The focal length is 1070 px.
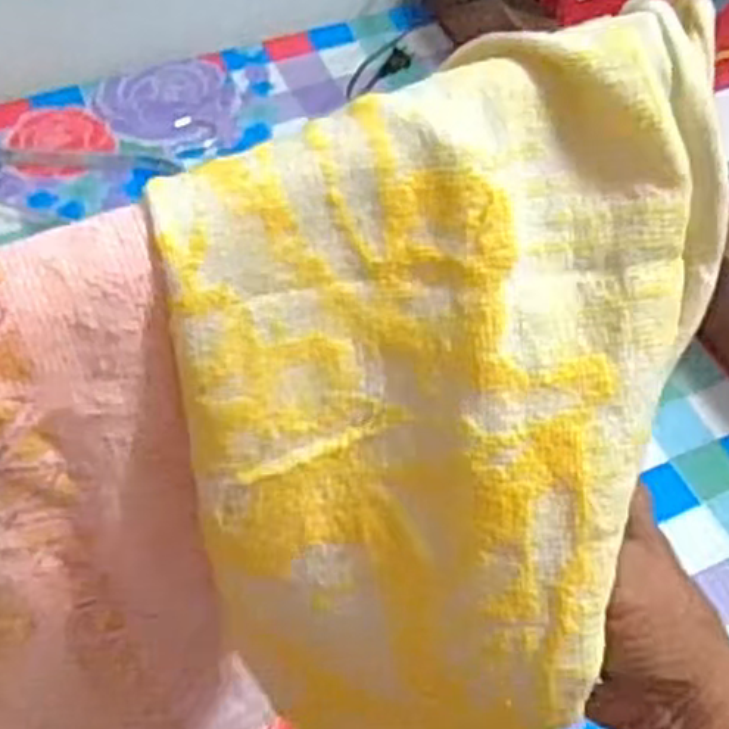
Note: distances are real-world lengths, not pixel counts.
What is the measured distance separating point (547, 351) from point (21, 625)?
0.191 metres

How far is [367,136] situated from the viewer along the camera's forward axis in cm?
29.1

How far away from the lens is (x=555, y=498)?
0.308 metres

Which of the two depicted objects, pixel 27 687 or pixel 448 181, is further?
pixel 27 687

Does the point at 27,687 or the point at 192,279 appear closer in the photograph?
the point at 192,279

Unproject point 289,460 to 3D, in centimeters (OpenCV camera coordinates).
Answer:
(-2.1, 2.8, 31.9)

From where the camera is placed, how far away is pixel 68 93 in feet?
4.065

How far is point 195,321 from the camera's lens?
0.948 ft

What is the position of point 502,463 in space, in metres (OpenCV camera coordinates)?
(0.041, 0.029, 0.308)

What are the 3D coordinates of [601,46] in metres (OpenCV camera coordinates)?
(0.067, -0.090, 0.297)

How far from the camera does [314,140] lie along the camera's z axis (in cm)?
28.8

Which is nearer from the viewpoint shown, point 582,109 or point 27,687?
point 582,109

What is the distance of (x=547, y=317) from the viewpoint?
30.7 cm

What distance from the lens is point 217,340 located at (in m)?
0.294

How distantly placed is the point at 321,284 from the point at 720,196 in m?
0.119

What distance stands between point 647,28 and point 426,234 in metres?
0.087

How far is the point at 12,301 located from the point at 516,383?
135 millimetres

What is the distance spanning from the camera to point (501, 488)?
309mm

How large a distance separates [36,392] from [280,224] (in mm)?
77

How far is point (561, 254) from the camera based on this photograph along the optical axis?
0.309 meters

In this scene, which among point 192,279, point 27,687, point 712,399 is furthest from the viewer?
point 712,399

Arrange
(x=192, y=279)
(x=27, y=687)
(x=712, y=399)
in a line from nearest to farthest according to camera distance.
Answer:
1. (x=192, y=279)
2. (x=27, y=687)
3. (x=712, y=399)

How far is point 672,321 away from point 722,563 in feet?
2.031
